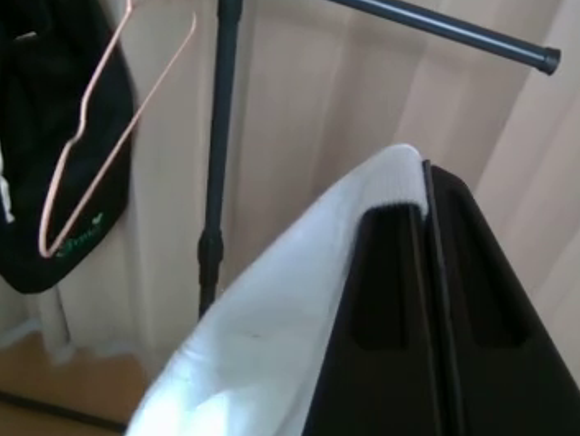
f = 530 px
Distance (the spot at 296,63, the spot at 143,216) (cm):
46.8
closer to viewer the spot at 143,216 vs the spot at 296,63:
spot at 296,63
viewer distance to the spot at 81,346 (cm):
147.8
